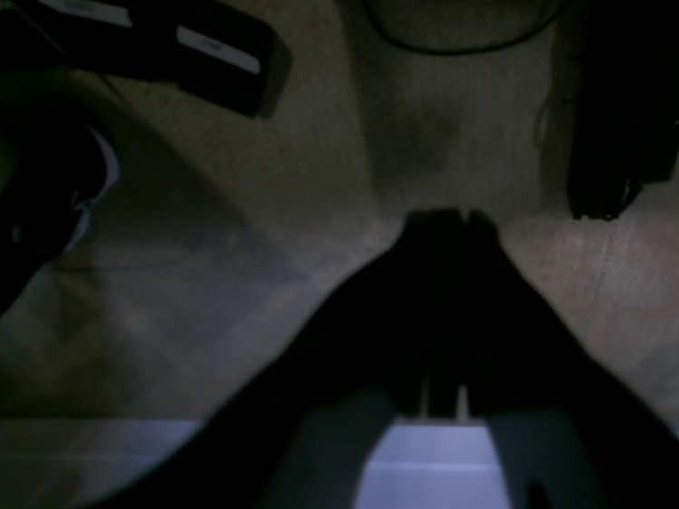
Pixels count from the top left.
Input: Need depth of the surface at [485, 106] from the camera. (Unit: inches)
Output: 23.8
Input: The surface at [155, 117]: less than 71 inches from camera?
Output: Yes.
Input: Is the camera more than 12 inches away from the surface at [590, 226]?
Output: Yes.
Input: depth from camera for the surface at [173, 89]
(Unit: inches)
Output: 27.2
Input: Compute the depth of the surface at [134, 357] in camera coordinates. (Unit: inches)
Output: 44.8
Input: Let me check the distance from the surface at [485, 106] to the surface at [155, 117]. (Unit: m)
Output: 0.440
